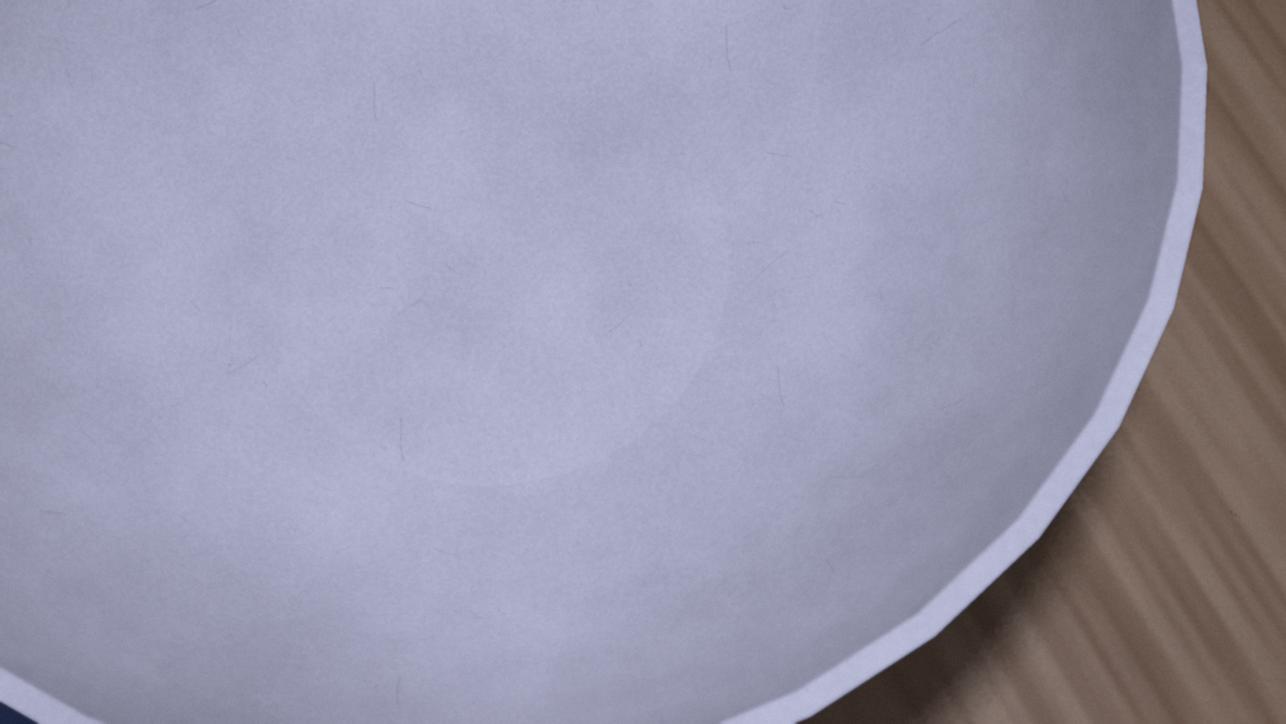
So how far away from us is the spot at pixel x=1217, y=315 in this picture? Round it.
29 centimeters
closer to camera: the spot at pixel x=827, y=152 or the spot at pixel x=1071, y=191?
the spot at pixel x=1071, y=191
For my depth test, please say which of the spot at pixel x=908, y=513 and the spot at pixel x=408, y=332 is the farther object.
the spot at pixel x=408, y=332
Work out how far the spot at pixel x=200, y=528 is from the camera's viewpoint. Round it.
26 centimeters
How far apart are the spot at pixel x=1217, y=315 and the spot at pixel x=827, y=152 in real space, point to point? Round it.
7 centimeters
